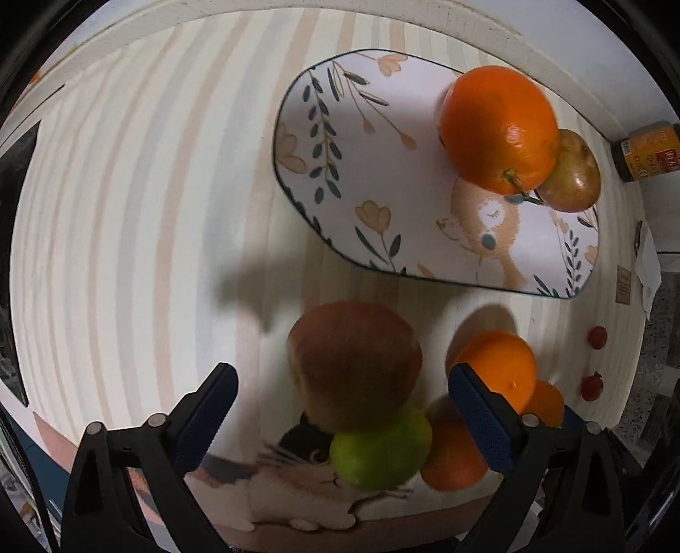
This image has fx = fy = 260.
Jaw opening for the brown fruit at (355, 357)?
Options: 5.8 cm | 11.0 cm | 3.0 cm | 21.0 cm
5.8 cm
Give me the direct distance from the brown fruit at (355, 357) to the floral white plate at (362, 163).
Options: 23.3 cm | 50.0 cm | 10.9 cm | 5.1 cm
10.9 cm
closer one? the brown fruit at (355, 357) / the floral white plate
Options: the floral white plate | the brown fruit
the brown fruit
